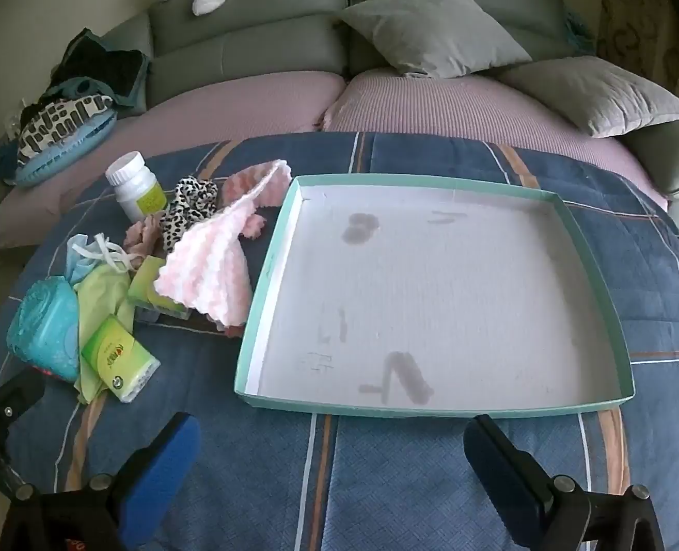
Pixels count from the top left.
> How far from the camera would you say the shallow teal-rimmed white tray at (267, 268) is?
Options: 6 centimetres | 12 centimetres | 25 centimetres
25 centimetres
> Does the pink-and-white knitted cloth at (208, 268) sit beyond the 30 centimetres mark from the camera?
Options: No | Yes
No
> dist the pink-and-white knitted cloth at (208, 268) to the shallow teal-rimmed white tray at (267, 268)?
Options: 18 centimetres | 9 centimetres | 36 centimetres | 5 centimetres
5 centimetres
> Where along the depth axis is the spot at pixel (231, 122), counting from the camera?
Options: 15 centimetres | 30 centimetres | 59 centimetres | 115 centimetres
59 centimetres
> Does the spot at pixel (120, 428) fall at a range of less than 10 centimetres from the camera?
Options: No | Yes
No
> The spot at pixel (120, 428) from the spot at pixel (551, 200), distance?
Options: 24 centimetres | 6 centimetres | 12 centimetres | 48 centimetres
48 centimetres
